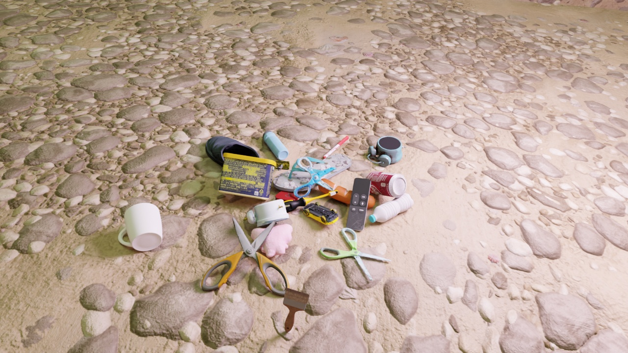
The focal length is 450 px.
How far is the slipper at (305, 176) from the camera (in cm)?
128.4
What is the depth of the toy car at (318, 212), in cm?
116.7
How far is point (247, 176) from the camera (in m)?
1.16
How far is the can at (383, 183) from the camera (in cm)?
121.8
